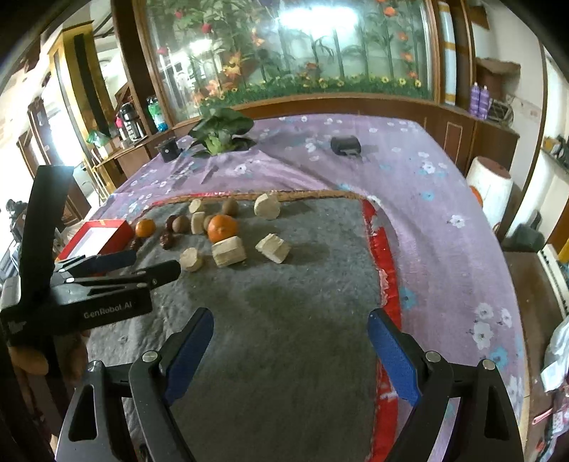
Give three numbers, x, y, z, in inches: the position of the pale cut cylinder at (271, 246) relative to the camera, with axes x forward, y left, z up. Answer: (7.8, 0.5, 0.2)
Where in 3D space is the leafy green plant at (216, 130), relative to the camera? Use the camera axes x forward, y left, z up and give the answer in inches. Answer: (16.2, 6.1, 10.6)
